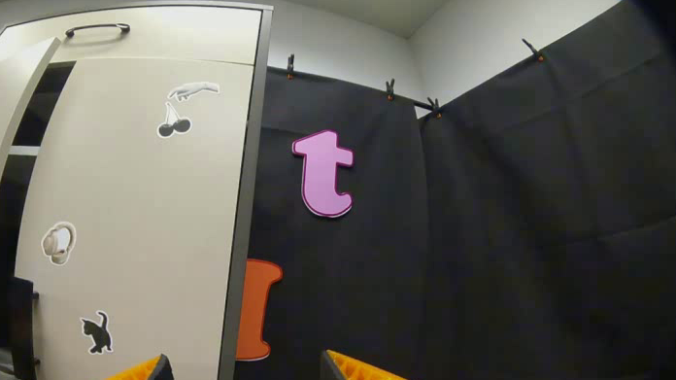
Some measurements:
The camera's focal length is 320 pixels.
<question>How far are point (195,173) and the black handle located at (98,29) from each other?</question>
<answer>31 cm.</answer>
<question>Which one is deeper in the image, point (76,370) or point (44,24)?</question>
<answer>Point (44,24).</answer>
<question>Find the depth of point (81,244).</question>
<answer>23 cm.</answer>
